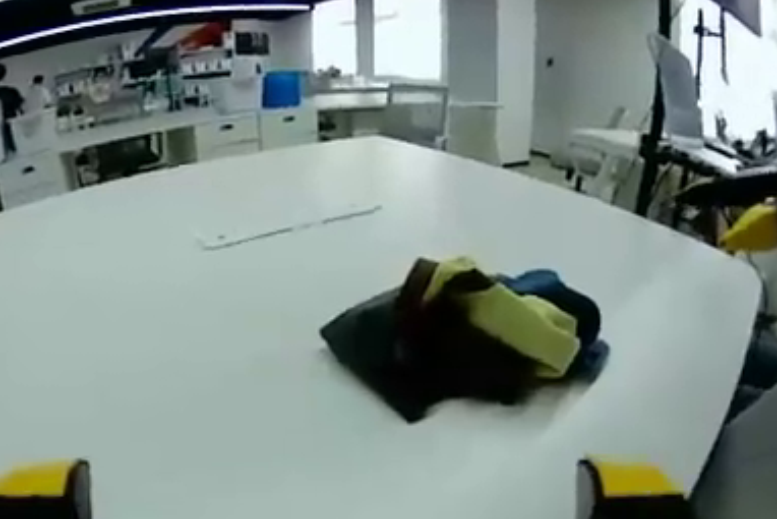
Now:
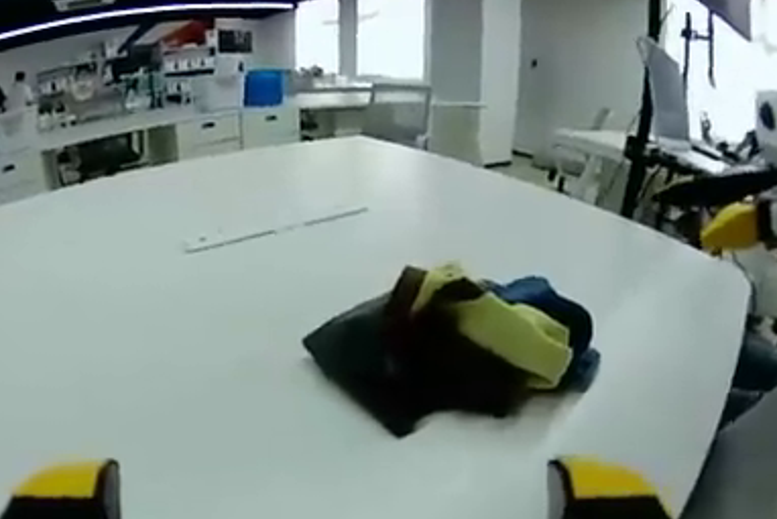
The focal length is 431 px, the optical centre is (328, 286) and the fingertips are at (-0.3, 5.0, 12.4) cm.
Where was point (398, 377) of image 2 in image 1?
[408, 364]
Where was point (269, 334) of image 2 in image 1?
[284, 330]
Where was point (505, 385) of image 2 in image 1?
[514, 374]
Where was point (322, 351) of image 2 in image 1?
[337, 340]
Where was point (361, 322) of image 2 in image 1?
[374, 313]
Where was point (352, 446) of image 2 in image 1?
[364, 434]
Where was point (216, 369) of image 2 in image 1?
[233, 360]
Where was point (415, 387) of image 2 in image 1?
[426, 375]
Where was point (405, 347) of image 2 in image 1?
[416, 335]
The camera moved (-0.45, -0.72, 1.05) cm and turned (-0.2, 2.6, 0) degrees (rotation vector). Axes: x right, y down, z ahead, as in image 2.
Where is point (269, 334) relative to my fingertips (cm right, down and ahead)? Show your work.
Match in image 1: (284, 330)
Lens distortion: small
With the camera's turn undone = (284, 330) rotated by (0.2, -2.6, 0) degrees = (264, 329)
Disparity in x = 264 - 269 = -5 px, too small to triangulate
Depth ≈ 38.7 cm
Right of the camera = (x - centre x) * depth / focal length = (269 - 328) * 38.7 / 431 = -5.3 cm
Down from the camera = (y - centre y) * depth / focal length = (334 - 286) * 38.7 / 431 = 4.3 cm
Offset = (right, down, depth) - fingertips = (-5.3, 4.3, 38.7) - (-0.3, 5.0, 12.4) = (-5.0, -0.7, 26.3) cm
Would the fingertips close on that exact spot? no
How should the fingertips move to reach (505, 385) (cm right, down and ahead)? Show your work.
Match in image 1: (514, 374)
Lens distortion: too large to triangulate
Depth ≈ 29.1 cm
Right of the camera ≈ 13.0 cm
Down from the camera ≈ 7.2 cm
Offset = (right, down, depth) - fingertips = (13.0, 7.2, 29.1) - (-0.3, 5.0, 12.4) = (13.3, 2.2, 16.7) cm
Would the fingertips close on that exact spot? no
